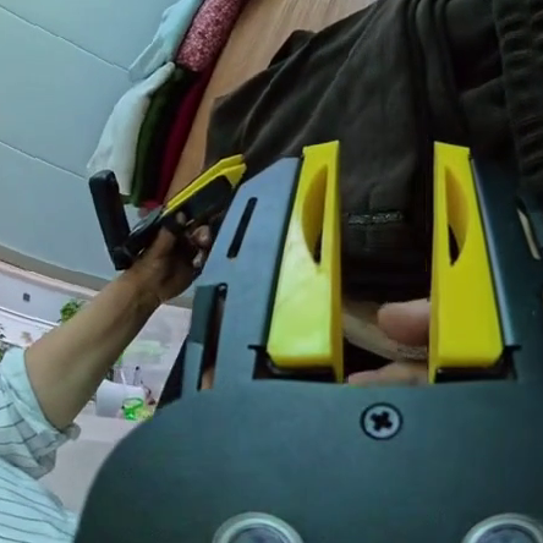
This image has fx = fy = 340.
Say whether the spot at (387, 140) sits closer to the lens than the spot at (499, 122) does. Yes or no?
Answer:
no
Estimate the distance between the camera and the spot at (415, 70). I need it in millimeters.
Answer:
181 millimetres
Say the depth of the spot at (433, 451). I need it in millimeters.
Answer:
48 millimetres
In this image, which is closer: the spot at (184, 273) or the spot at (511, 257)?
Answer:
the spot at (511, 257)
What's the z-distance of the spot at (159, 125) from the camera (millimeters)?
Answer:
957 millimetres
